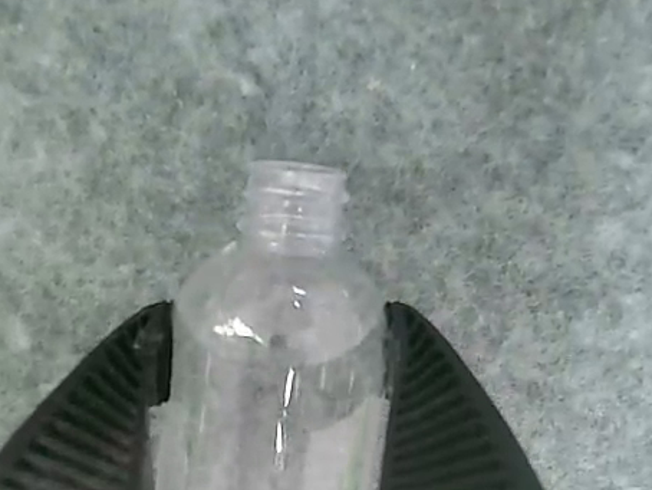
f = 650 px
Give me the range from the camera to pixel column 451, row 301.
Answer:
about 6.4 inches
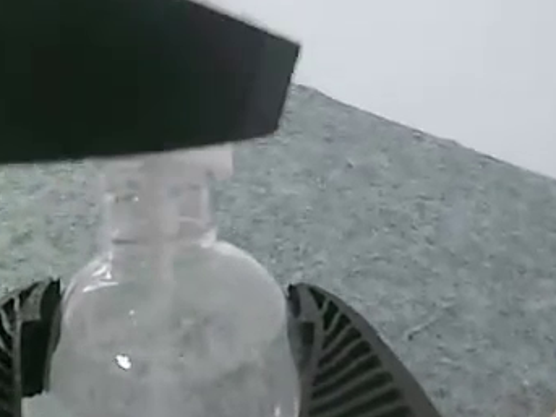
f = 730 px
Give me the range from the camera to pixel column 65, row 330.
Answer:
about 4.8 inches
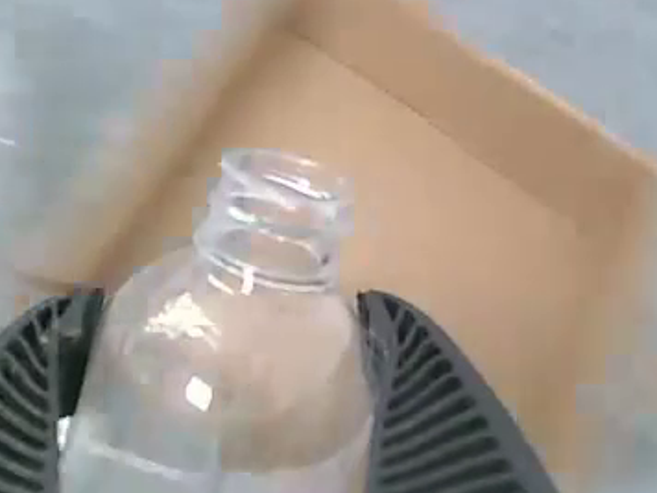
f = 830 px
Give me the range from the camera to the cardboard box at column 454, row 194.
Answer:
about 13.8 inches
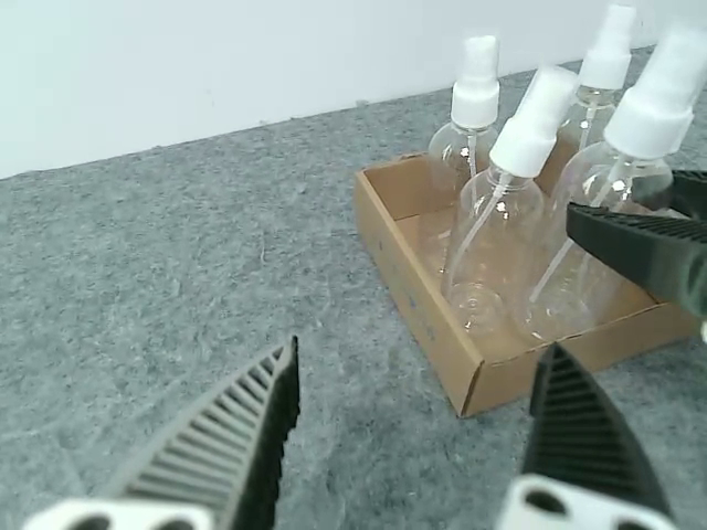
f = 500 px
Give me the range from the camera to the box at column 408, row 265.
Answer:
about 11.0 inches
